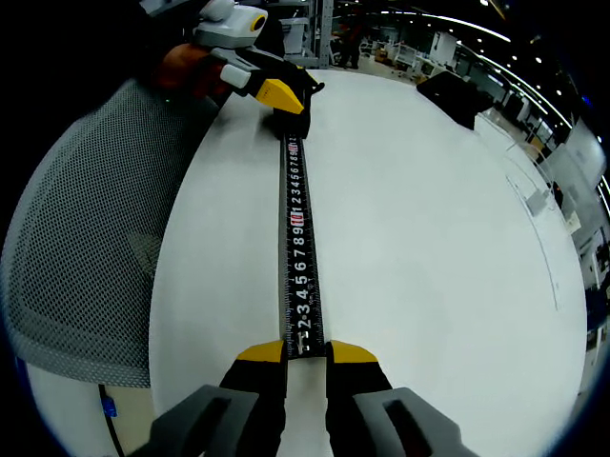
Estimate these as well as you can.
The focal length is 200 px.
### What distance separates the spot at (290,291) from the spot at (455,265)? Use centimeters. Round it. Digits only.
16

### What's the distance from my viewpoint to the spot at (296,219)? Use centimeters. Round it. Digits only.
16

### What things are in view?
I can see a tape measure on a table, a mesh chair, gripper fingers with yellow tips, a second gripper, a dark object on the table and ceiling lights.

### Does the spot at (223,190) fall at a range of less than 30 centimetres from the camera?
Yes

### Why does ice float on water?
Ice floats because it is less dense than liquid water.

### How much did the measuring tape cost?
Can't tell from the photo.

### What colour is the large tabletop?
The large tabletop is white.

